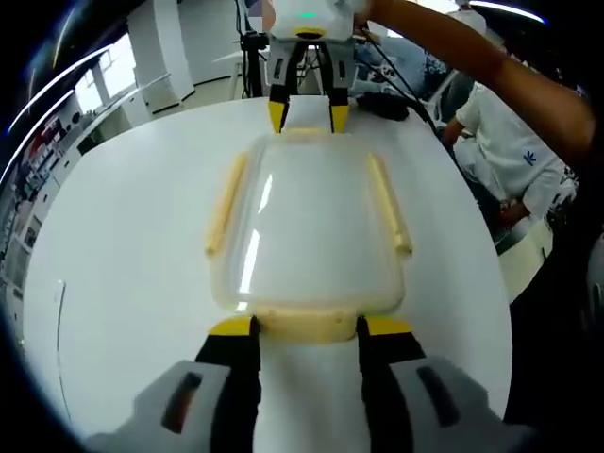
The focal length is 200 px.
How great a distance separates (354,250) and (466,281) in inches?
4.36

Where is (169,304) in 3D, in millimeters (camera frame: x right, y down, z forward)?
(-111, 63, 123)

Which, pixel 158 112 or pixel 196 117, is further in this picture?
pixel 158 112

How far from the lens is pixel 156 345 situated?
3.99 inches

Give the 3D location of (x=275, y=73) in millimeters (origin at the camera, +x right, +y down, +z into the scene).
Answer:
(-36, -174, 176)

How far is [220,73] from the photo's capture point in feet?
10.199

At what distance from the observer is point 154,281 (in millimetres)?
133

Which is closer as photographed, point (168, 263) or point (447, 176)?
point (168, 263)

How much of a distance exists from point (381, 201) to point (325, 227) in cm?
5.9

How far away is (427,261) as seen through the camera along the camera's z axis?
14.1cm

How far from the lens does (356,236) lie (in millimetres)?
155

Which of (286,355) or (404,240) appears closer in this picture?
(286,355)

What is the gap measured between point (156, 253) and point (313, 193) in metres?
0.163

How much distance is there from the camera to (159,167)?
224 mm

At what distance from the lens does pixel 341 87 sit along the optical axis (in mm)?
183

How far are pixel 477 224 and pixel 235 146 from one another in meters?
0.309

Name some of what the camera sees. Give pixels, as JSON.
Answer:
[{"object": "white round table", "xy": [133, 246]}, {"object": "clear storage box", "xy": [307, 226]}]

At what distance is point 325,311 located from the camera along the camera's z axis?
0.384 feet
